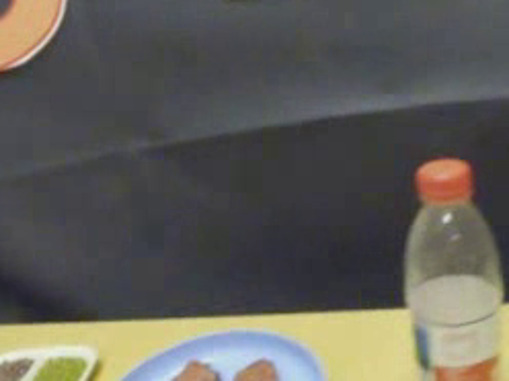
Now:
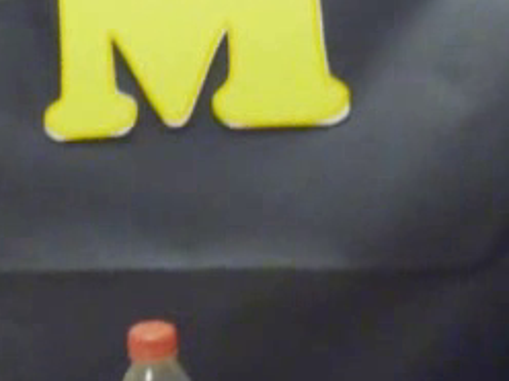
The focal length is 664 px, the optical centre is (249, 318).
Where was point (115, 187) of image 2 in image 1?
[304, 36]
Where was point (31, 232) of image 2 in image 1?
[227, 95]
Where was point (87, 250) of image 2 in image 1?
[293, 106]
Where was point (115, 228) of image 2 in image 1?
[320, 79]
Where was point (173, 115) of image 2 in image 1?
out of view
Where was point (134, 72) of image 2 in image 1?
out of view
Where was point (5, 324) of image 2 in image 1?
[213, 196]
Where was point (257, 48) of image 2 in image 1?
out of view
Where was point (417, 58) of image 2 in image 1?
out of view
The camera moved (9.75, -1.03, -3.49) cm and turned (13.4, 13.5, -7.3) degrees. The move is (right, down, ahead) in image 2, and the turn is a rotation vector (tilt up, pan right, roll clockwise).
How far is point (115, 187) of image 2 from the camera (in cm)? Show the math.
Same point in image 1: (304, 36)
Lens distortion: too large to triangulate
Depth: about 76.8 cm
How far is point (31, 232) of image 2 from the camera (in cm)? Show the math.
Same point in image 1: (227, 95)
Lens distortion: too large to triangulate
Depth: about 79.1 cm
